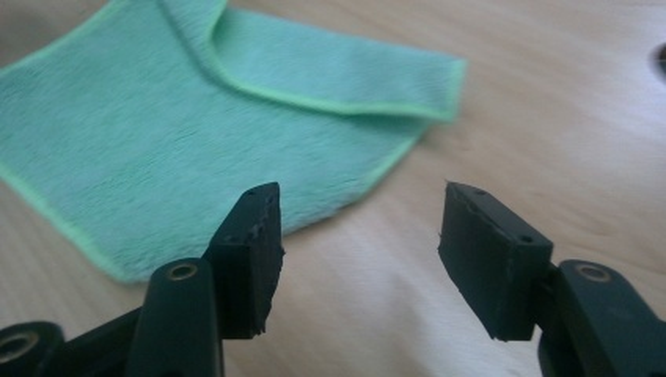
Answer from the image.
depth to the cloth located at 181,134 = 8 in
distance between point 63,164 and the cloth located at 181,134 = 3 in
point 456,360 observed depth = 5 in
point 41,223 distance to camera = 7 in
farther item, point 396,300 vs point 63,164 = point 63,164
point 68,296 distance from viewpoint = 6 in
